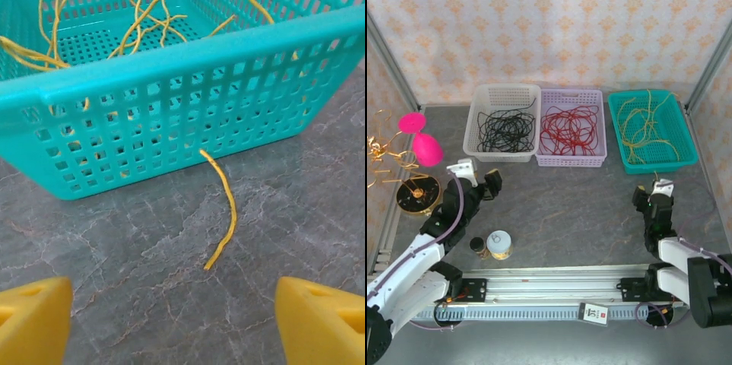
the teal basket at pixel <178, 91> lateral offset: 0.002 meters right
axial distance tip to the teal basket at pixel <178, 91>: 0.077 meters
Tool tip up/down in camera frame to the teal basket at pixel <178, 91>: up
